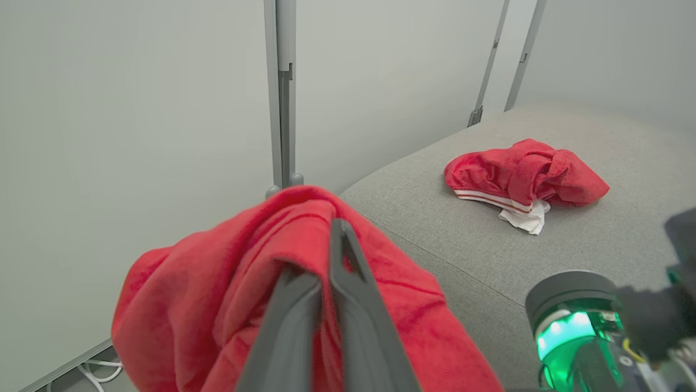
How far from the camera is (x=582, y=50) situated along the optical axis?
3.893 ft

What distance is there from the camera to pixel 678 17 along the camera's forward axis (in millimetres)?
975

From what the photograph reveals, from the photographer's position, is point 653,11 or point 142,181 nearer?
point 142,181

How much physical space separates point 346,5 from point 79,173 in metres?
0.603

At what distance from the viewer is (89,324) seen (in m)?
0.555

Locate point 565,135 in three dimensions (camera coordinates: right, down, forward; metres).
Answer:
(0.503, -0.139, 0.795)

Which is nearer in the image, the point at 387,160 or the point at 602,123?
the point at 602,123

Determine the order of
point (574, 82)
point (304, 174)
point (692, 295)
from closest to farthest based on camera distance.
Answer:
1. point (692, 295)
2. point (304, 174)
3. point (574, 82)

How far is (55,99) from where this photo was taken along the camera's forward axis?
415mm

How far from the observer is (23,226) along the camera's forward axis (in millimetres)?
432

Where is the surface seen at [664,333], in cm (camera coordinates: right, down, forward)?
(6.3, 2.7, 6.5)

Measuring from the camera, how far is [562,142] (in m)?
0.754

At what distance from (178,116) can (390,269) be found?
55.5 centimetres

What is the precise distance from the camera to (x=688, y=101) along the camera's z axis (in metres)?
1.020

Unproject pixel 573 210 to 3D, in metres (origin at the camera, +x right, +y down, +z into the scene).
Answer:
(0.336, 0.022, 0.509)

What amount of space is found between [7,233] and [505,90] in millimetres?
1595

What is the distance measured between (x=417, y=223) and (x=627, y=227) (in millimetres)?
295

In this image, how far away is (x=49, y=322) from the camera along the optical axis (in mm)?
501

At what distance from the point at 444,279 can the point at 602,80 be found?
1157mm

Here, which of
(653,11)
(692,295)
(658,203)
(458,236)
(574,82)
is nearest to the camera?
(692,295)

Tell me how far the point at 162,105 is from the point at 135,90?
45mm

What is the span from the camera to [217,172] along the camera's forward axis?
0.649 m

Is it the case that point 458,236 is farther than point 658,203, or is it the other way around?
point 658,203
